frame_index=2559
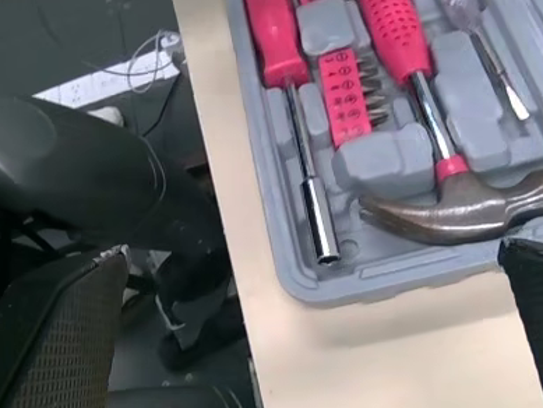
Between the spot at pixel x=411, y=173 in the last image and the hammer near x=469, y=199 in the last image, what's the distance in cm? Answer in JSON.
{"value_cm": 2.4}
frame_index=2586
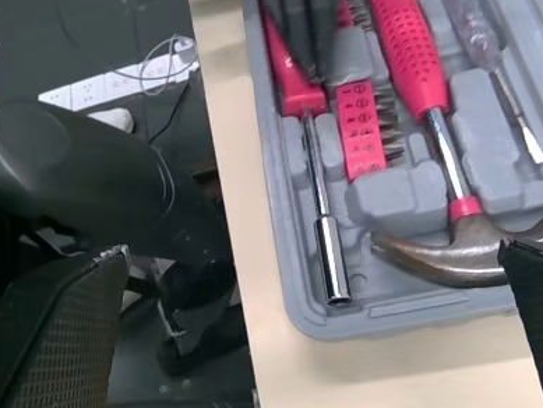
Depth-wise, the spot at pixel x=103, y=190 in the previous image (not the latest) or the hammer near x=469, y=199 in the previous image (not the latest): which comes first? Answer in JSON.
{"value": "hammer near x=469, y=199 in the previous image (not the latest)"}
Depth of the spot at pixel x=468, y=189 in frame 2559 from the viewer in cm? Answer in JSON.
{"value_cm": 21.2}
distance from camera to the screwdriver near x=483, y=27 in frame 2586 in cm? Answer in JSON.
{"value_cm": 25.3}
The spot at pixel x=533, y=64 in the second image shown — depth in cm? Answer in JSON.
{"value_cm": 23.7}
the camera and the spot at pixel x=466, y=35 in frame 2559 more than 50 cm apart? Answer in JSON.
{"value": false}
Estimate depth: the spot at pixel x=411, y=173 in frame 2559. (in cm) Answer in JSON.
{"value_cm": 21.9}
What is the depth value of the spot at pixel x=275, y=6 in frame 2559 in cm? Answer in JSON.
{"value_cm": 26.5}
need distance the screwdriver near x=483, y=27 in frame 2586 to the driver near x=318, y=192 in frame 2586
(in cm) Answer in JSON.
{"value_cm": 11.1}
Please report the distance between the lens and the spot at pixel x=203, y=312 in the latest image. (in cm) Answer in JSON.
{"value_cm": 72.4}
